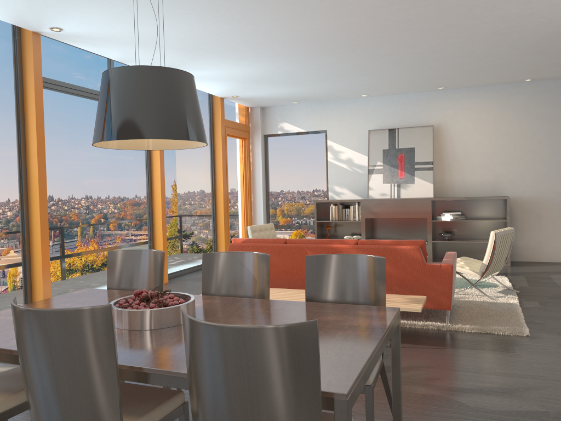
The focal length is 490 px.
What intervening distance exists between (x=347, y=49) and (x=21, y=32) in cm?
379

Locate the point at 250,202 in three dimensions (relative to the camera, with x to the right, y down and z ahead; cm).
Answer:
(-64, -9, 1025)

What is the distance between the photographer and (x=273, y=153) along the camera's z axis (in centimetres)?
1038

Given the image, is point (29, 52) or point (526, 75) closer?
point (29, 52)

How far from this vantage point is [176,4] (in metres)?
4.59

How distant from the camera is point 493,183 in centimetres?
873

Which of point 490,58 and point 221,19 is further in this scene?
point 490,58

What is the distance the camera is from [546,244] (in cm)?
846

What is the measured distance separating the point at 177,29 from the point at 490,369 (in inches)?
175

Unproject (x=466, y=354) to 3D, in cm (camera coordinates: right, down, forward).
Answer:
(149, 119, 390)

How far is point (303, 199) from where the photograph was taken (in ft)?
33.4

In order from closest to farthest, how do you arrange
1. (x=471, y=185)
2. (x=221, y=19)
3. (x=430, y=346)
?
(x=430, y=346) < (x=221, y=19) < (x=471, y=185)

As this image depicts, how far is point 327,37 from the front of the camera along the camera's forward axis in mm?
5718

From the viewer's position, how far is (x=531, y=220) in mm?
8533

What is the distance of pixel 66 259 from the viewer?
5.87 meters

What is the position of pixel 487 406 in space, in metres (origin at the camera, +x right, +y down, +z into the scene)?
(1.27, 1.23, 2.98)

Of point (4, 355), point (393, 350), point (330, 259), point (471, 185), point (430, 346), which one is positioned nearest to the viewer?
point (4, 355)

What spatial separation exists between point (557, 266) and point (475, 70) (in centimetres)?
347

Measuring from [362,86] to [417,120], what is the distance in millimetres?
1411

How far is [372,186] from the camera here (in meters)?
9.22

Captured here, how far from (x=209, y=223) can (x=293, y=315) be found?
21.9 ft

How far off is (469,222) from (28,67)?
24.0 ft

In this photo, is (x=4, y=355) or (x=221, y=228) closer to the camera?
(x=4, y=355)
